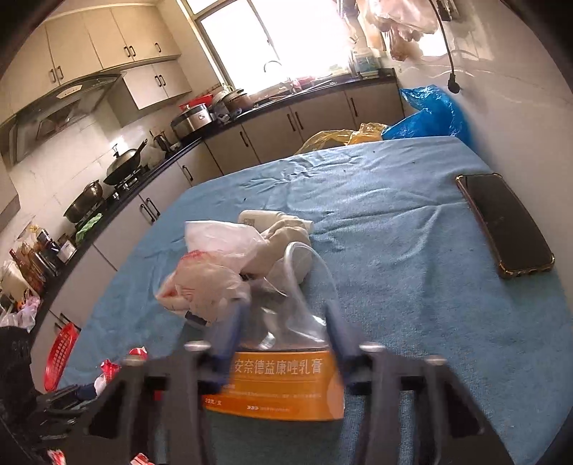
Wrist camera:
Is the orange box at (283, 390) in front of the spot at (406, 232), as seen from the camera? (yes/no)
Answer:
Yes.
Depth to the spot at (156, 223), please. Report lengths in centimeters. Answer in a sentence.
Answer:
The z-distance from the camera to the spot at (156, 223) is 50.1cm.
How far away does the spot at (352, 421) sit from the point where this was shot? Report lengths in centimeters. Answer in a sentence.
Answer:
From the look of it, the spot at (352, 421) is 10.1cm from the camera.
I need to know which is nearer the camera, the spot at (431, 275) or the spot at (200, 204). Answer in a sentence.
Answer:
Out of the spot at (431, 275) and the spot at (200, 204), closest to the camera is the spot at (431, 275).
